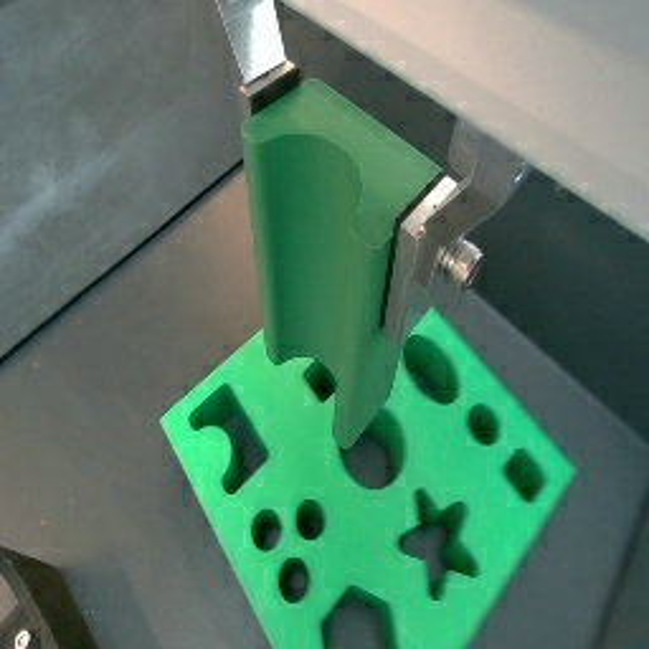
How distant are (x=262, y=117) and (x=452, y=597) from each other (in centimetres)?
25.5

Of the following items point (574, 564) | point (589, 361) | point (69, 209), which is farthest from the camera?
point (69, 209)

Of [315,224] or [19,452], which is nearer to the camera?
[315,224]

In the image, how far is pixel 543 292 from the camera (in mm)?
381

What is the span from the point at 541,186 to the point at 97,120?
0.445 metres

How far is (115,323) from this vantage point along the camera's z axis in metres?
0.404

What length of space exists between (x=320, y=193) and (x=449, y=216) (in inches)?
2.08

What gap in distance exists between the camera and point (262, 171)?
13.8 cm

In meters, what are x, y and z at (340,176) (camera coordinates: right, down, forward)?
(0.008, -0.038, 0.135)

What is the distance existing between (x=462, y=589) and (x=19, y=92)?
0.509 metres

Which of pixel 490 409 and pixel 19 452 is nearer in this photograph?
pixel 490 409

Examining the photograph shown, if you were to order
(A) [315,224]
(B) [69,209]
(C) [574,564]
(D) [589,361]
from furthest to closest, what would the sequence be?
1. (B) [69,209]
2. (D) [589,361]
3. (C) [574,564]
4. (A) [315,224]

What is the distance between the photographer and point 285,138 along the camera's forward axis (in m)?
0.134

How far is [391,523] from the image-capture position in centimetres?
28.3

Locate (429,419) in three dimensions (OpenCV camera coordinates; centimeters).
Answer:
(9.0, 5.7, 31.6)

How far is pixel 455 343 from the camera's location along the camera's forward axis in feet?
1.133

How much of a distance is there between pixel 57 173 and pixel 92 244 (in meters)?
0.061

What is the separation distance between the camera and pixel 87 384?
1.235ft

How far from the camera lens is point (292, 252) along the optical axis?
6.33 inches

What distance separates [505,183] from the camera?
0.093 meters

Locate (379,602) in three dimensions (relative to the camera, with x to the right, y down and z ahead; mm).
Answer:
(43, 145, 273)

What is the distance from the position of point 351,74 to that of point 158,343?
0.302m

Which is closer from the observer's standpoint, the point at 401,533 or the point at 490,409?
the point at 401,533
